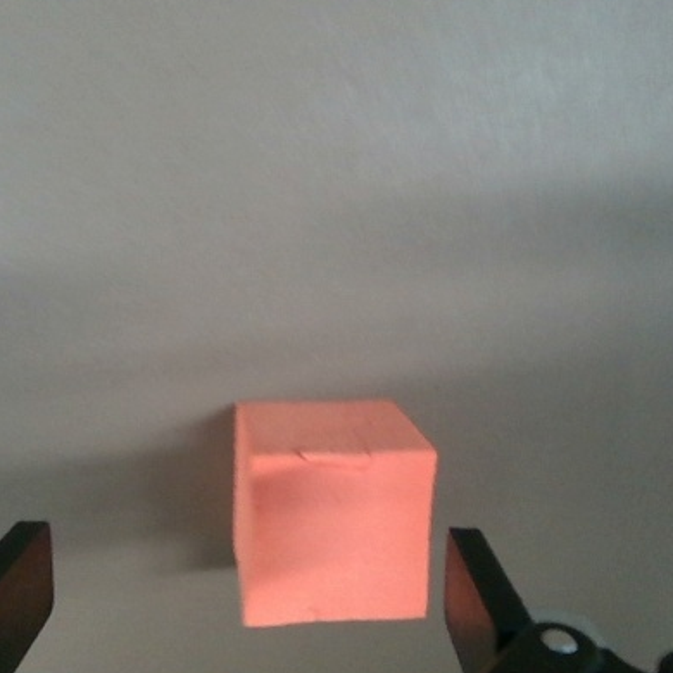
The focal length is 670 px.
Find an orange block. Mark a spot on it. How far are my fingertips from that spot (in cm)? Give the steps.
Where the fingertips would meet: at (249, 565), depth ≈ 16.4 cm
Orange block: at (332, 509), depth ≈ 21.1 cm
Forward = object depth - fingertip depth = 21.1 - 16.4 = 4.7 cm
Right of the fingertips ≈ 2.3 cm
Down from the fingertips ≈ 0.0 cm
Total distance = √(forward² + right² + down²) = √(4.7² + 2.3² + 0.0²) = 5.2 cm
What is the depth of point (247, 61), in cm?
24.1
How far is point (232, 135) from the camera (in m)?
0.244
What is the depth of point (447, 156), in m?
0.255
